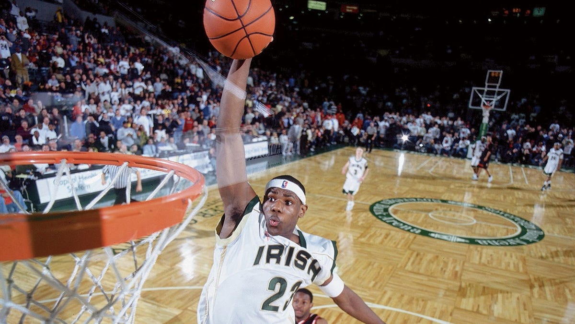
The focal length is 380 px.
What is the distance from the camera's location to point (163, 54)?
10.8m

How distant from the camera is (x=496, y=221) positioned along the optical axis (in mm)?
7254

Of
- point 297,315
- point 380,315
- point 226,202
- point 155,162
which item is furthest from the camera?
point 380,315

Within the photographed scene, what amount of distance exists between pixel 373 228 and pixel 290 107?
8774 mm

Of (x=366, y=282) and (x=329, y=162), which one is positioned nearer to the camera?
(x=366, y=282)

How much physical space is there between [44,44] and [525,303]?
9366mm

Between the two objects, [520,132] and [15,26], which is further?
[520,132]

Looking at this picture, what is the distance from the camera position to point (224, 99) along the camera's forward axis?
65.3 inches

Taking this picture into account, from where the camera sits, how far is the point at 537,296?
14.4 feet

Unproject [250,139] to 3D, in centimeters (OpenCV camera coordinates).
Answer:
(-100, -59, 1026)

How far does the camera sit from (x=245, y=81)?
173cm

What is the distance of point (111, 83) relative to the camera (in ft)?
26.4

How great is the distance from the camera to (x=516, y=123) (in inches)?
703

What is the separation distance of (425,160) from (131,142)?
10900 mm

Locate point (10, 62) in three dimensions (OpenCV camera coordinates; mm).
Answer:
(-4934, -1766, 6797)

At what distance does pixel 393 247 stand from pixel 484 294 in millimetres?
1385

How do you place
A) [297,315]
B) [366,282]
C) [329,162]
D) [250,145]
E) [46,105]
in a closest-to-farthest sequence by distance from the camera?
[297,315] → [366,282] → [46,105] → [250,145] → [329,162]

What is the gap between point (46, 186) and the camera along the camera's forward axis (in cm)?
556

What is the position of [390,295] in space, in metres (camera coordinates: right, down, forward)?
(1.12, 1.45, 4.16)

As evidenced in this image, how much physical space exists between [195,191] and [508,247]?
19.1 ft

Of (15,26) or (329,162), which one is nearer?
(15,26)

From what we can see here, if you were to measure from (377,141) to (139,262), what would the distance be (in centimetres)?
1449

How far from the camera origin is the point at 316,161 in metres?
12.4
